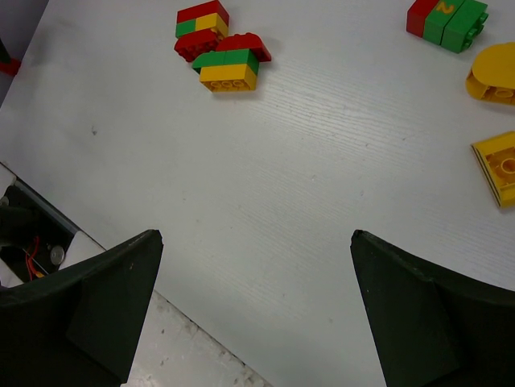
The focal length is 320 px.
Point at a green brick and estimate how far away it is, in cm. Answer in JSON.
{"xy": [465, 26], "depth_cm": 28.0}
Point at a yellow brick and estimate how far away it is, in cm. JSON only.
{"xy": [231, 76], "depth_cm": 37.3}
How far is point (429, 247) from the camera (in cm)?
29.1
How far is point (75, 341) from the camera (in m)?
0.081
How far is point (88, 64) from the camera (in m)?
0.535
